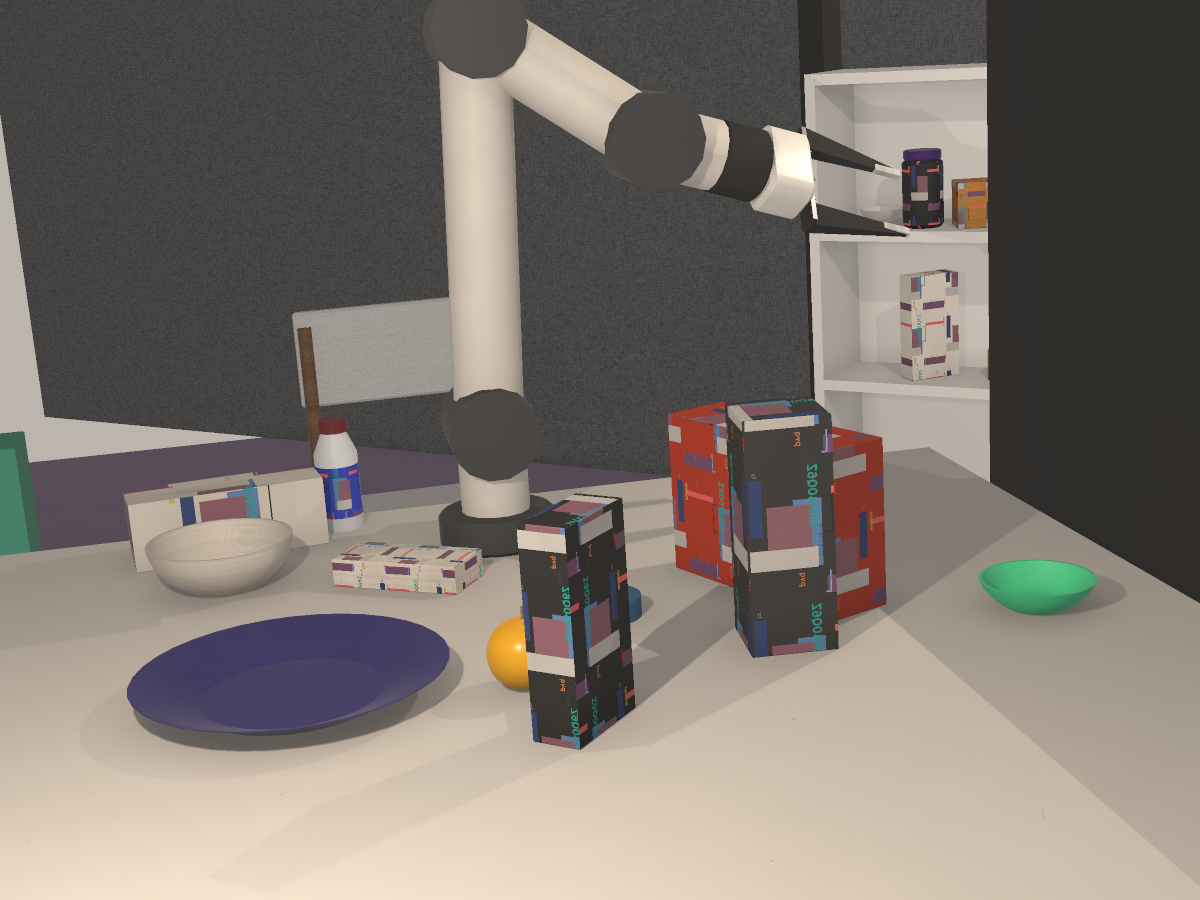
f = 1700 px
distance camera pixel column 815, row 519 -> Around 1.37 m.
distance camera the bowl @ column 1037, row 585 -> Around 1.50 m.
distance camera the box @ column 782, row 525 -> Around 1.37 m.
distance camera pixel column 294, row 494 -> Around 1.76 m.
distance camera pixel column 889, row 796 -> Around 1.13 m.
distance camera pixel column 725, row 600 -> Around 1.53 m.
